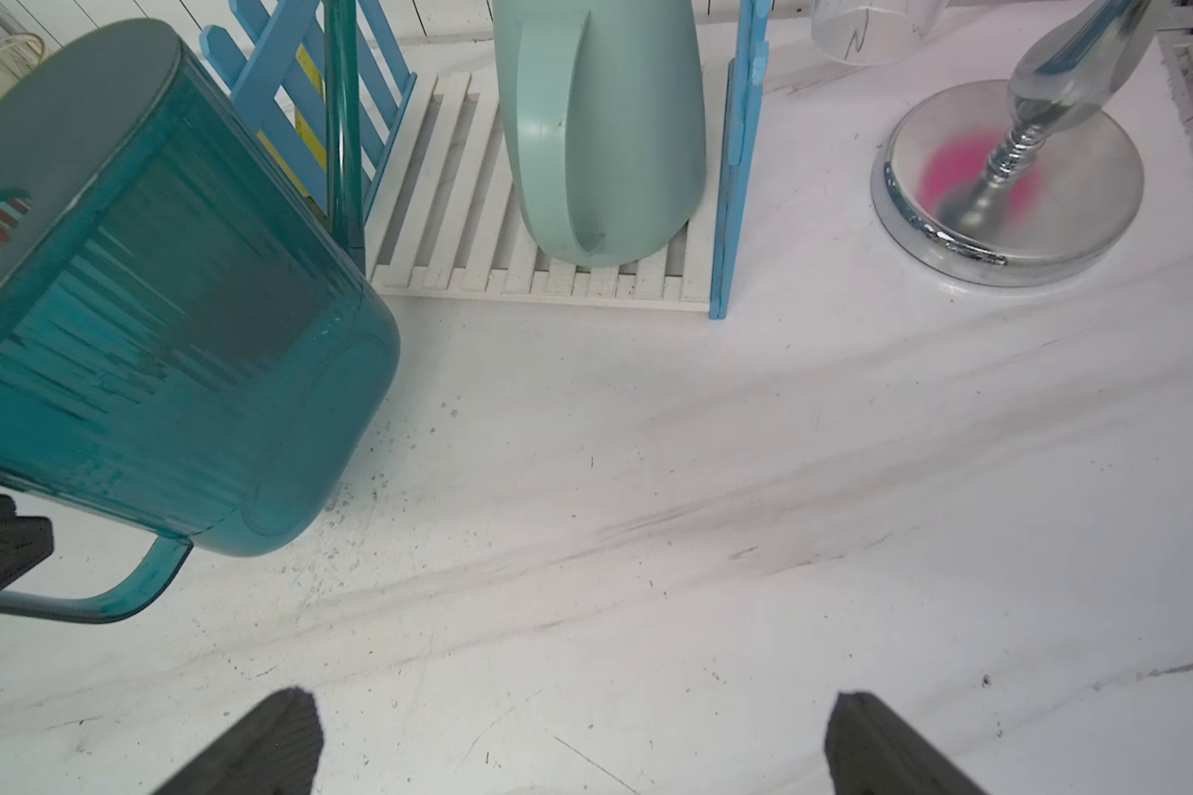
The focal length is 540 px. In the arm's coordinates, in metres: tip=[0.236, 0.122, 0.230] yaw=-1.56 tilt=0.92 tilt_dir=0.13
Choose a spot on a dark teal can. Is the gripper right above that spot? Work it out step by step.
Dark teal can: at (112, 332)
Going straight down, the gripper lands at: (644, 699)
Offset right in the picture ≈ -0.169 m
Offset up in the picture ≈ 0.108 m
Picture right, in the arm's axes = (cos(yaw), sin(yaw)) = (cos(-1.56), sin(-1.56)) = (0.011, -1.000)
Picture up, in the arm's axes = (-sin(yaw), cos(yaw)) = (1.000, 0.011)
Move = offset right * picture right + offset up * picture up = -0.169 * (0.011, -1.000) + 0.108 * (1.000, 0.011) = (0.106, 0.170) m
New position = tip + move = (0.236, 0.122) + (0.106, 0.170) = (0.342, 0.292) m
Distance to move = sqrt(0.106^2 + 0.170^2) = 0.200 m
Lined up (within 0.02 m)? 0.200 >= 0.02, so no
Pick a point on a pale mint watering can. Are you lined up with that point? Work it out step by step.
Pale mint watering can: at (602, 100)
Going straight down, the gripper lands at: (644, 699)
Offset right in the picture ≈ -0.001 m
Offset up in the picture ≈ 0.246 m
Picture right, in the arm's axes = (cos(yaw), sin(yaw)) = (cos(-1.56), sin(-1.56)) = (0.011, -1.000)
Picture up, in the arm's axes = (-sin(yaw), cos(yaw)) = (1.000, 0.011)
Move = offset right * picture right + offset up * picture up = -0.001 * (0.011, -1.000) + 0.246 * (1.000, 0.011) = (0.246, 0.004) m
New position = tip + move = (0.236, 0.122) + (0.246, 0.004) = (0.482, 0.126) m
Distance to move = sqrt(0.246^2 + 0.004^2) = 0.246 m
Lined up (within 0.02 m)? 0.246 >= 0.02, so no
